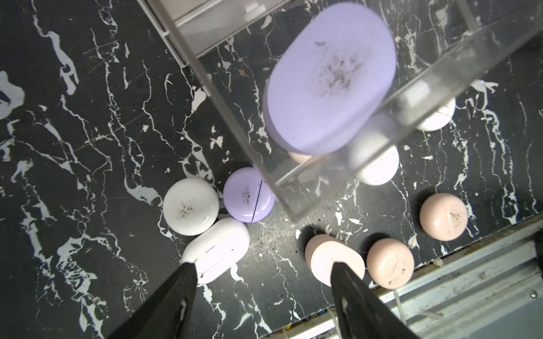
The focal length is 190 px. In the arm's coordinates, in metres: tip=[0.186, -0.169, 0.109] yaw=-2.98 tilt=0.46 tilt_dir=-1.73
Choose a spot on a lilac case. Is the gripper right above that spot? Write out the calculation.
Lilac case: pixel (247, 194)
Where the gripper would land: (252, 220)
Gap right in the image ≈ -0.003 m
Gap up in the image ≈ 0.024 m
Image right, in the arm's axes = (cos(yaw), sin(yaw)) = (cos(-2.98), sin(-2.98)) = (-0.987, -0.161)
Image up, in the arm's axes = (-sin(yaw), cos(yaw)) = (0.161, -0.987)
Move = gap right × image right + gap up × image up = -0.003 × (-0.987, -0.161) + 0.024 × (0.161, -0.987) = (0.007, -0.023) m
New position = tip + move = (0.186, -0.169) + (0.007, -0.023) = (0.193, -0.192) m
Length of the move = √(0.007² + (-0.023)²) = 0.024 m
Lined up (within 0.02 m)? 0.024 ≥ 0.02, so no
